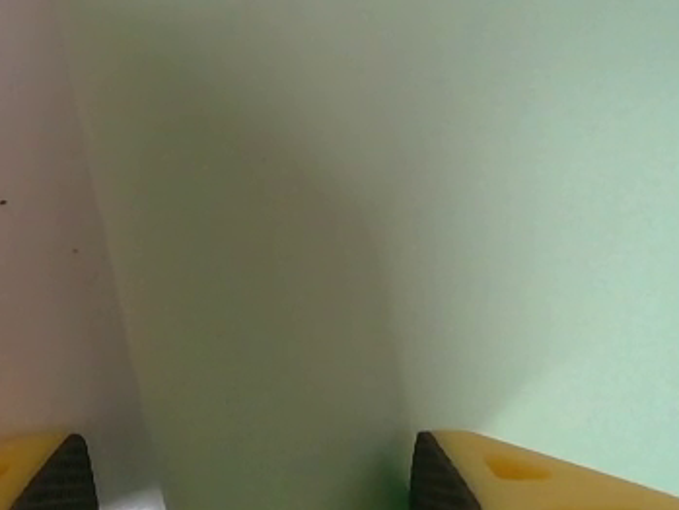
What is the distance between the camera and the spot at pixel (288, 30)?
90 millimeters, roughly.
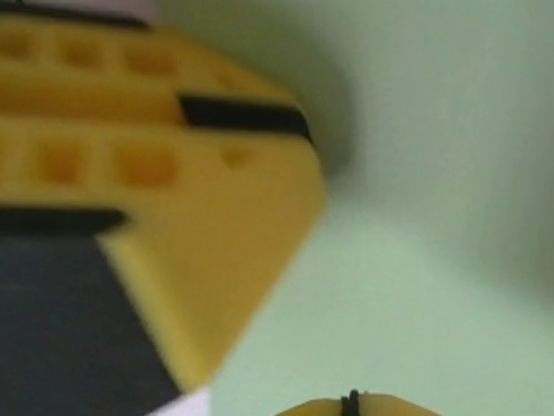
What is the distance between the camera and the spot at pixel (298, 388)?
151 millimeters, roughly.
